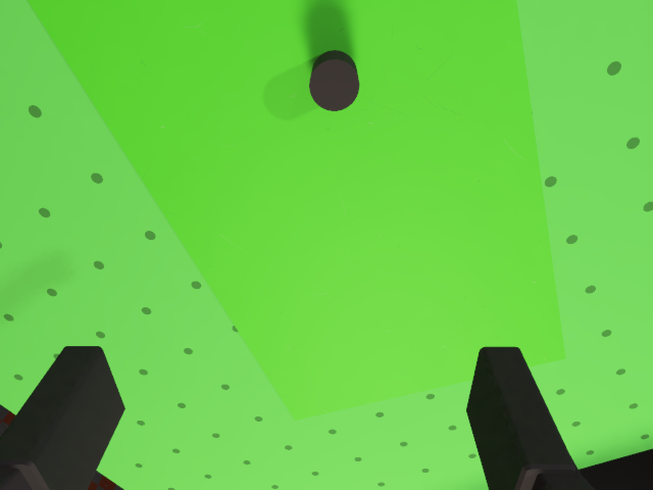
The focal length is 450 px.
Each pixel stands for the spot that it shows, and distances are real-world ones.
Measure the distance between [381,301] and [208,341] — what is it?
140mm

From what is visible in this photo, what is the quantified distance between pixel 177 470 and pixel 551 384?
0.360m

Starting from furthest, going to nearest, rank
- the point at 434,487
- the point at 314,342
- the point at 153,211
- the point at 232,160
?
1. the point at 434,487
2. the point at 314,342
3. the point at 153,211
4. the point at 232,160

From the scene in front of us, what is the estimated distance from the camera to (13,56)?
9.74 inches

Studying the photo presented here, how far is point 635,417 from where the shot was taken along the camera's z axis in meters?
0.397

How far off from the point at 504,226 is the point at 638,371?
0.190 m

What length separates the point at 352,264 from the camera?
315mm

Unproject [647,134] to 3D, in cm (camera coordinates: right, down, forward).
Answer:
(18.6, -6.4, 26.4)

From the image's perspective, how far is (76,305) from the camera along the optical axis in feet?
1.119

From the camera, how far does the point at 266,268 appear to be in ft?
1.045

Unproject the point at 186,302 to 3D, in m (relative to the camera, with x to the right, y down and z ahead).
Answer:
(-0.104, 0.043, 0.337)

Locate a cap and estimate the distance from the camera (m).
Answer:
[334, 81], 0.225 m

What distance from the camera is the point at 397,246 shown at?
0.307 metres

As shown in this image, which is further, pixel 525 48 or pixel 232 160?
pixel 232 160

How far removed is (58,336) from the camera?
35.8 cm

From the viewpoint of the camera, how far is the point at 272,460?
44.1 centimetres

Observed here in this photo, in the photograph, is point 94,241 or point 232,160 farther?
point 94,241

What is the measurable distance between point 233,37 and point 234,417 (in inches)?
12.35
